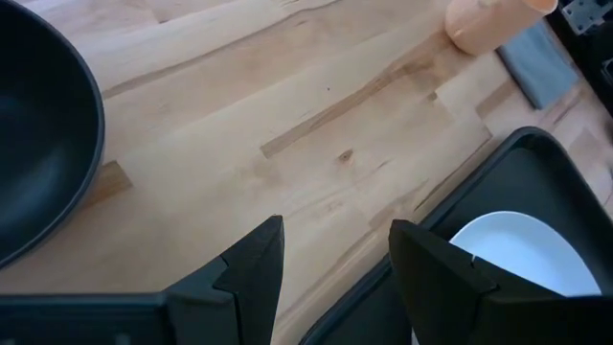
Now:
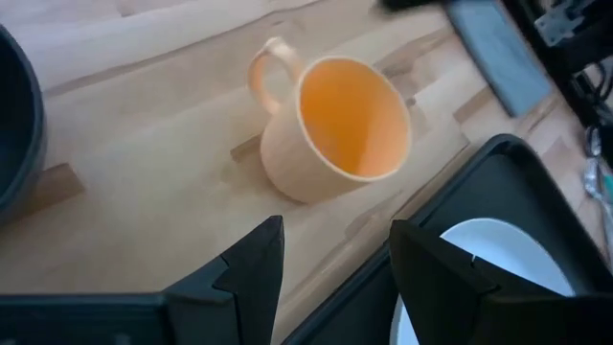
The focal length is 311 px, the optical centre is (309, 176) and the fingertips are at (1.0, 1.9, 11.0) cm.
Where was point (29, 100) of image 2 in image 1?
[92, 107]
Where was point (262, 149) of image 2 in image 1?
[291, 144]
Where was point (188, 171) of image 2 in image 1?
[223, 166]
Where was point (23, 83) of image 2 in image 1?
[88, 93]
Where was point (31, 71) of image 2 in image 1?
[94, 81]
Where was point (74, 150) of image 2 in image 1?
[122, 149]
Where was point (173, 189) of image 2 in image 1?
[210, 184]
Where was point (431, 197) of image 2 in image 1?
[454, 190]
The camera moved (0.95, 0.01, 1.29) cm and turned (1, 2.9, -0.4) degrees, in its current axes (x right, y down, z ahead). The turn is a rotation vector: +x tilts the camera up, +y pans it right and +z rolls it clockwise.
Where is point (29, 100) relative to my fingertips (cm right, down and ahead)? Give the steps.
Same point in image 1: (92, 107)
Lens distortion: small
Without the rotation = (92, 107) rotated by (-1, -2.9, 0.4) degrees = (69, 109)
Shift in x = 69 - 29 = 40 px
Pixels from centre = 69 - 309 = -240 px
Depth = (focal length · move right - pixels from centre · move ahead) / shift = (311 · 0.95 - (-240) · 1.29) / 40 = (295.45 - (-309.6)) / 40 = 605.05 / 40 = 15.1 cm
Right of the camera ≈ -13.8 cm
Down from the camera ≈ -3.7 cm
Offset = (right, down, depth) - fingertips = (-13.8, -3.7, 15.1) - (1.0, 1.9, 11.0) = (-14.8, -5.6, 4.1) cm
Between the fingers? no
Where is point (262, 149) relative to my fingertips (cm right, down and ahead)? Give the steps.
Same point in image 1: (291, 144)
Lens distortion: small
Without the rotation = (291, 144) rotated by (-1, -2.9, 0.4) degrees = (275, 149)
Shift in x = 275 - 262 = 13 px
Pixels from centre = 275 - 309 = -34 px
Depth = (focal length · move right - pixels from centre · move ahead) / shift = (311 · 0.95 - (-34) · 1.29) / 13 = (295.45 - (-43.86)) / 13 = 339.31 / 13 = 26.1 cm
Right of the camera = (x - centre x) · depth / focal length = (262 - 309) · 26.1 / 311 = -3.9 cm
Down from the camera = (y - centre y) · depth / focal length = (149 - 176) · 26.1 / 311 = -2.3 cm
Offset = (right, down, depth) - fingertips = (-3.9, -2.3, 26.1) - (1.0, 1.9, 11.0) = (-4.9, -4.2, 15.1) cm
Between the fingers? no
